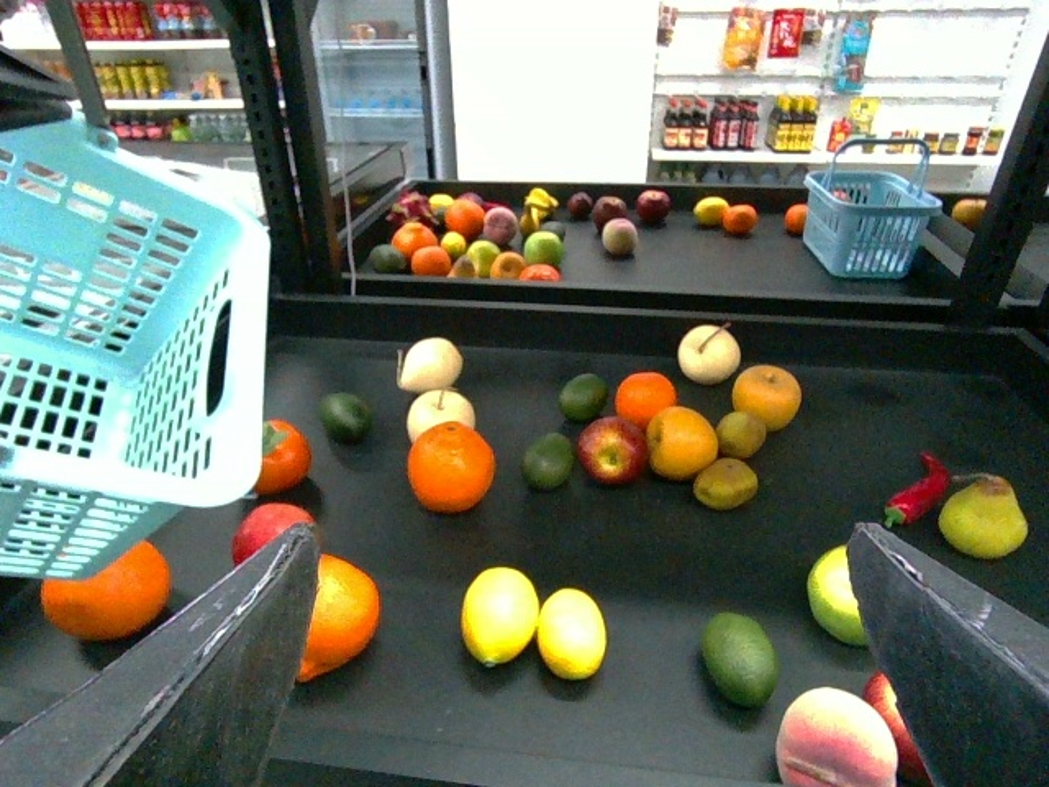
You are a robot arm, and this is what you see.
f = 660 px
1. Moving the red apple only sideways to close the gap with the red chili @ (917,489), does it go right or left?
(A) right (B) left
A
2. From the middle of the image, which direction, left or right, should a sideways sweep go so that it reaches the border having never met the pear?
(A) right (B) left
B
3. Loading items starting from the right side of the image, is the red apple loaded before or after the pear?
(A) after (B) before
A
